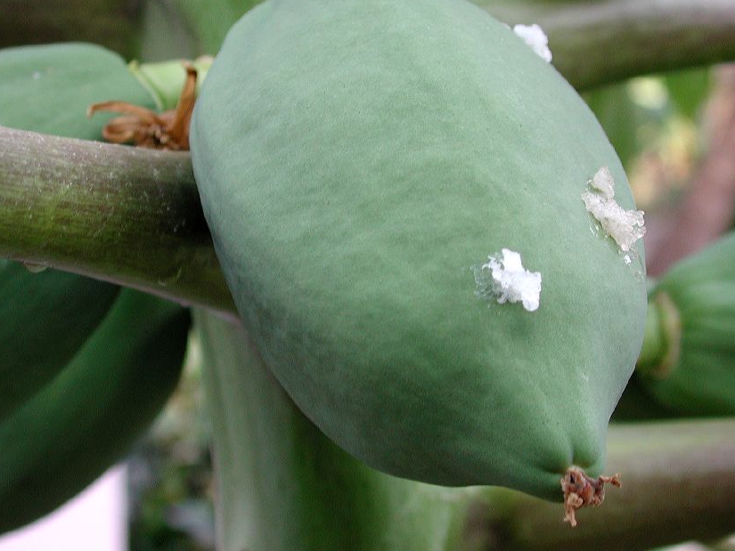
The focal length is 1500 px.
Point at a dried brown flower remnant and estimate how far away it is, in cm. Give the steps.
Location: (151, 121)
Opposite edges: (102, 132), (192, 111)
Size in pixels = sqrt((192 - 102)^2 + (132 - 111)^2) = 92 px
Actual size: about 2.7 cm
Depth = focal length * actual size / size in pixels = 1500 * 2.7 / 92 = 44.0 cm
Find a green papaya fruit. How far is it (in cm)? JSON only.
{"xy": [418, 229], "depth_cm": 33.4}
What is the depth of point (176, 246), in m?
0.386
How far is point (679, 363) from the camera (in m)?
0.505
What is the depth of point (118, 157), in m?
0.377
